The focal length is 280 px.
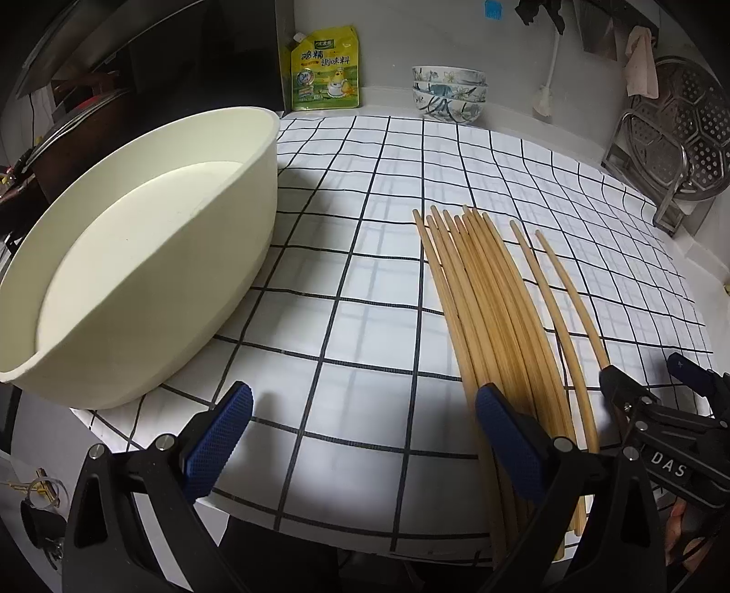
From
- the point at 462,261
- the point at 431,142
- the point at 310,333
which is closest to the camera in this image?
the point at 310,333

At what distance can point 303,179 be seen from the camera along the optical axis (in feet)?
0.802

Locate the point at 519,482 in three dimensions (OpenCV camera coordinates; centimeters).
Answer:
(4.9, 5.6, 6.5)

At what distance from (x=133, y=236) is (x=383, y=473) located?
9.70 inches

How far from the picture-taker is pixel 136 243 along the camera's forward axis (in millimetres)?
162

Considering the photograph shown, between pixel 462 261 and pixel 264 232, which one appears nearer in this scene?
pixel 264 232

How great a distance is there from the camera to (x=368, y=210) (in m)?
0.214

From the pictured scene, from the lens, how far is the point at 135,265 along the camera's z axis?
6.7cm

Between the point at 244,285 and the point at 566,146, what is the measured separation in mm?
632

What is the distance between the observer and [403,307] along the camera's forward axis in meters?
0.158

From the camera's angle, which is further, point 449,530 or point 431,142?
point 431,142

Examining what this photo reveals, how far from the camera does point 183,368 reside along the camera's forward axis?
0.422ft

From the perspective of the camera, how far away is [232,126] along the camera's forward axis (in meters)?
0.198

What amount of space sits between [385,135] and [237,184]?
11.11 inches

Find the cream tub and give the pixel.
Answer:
[136, 255]

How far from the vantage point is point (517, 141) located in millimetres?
297

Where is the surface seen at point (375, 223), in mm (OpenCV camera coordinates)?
(8, -62, 204)

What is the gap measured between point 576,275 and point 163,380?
0.293 meters
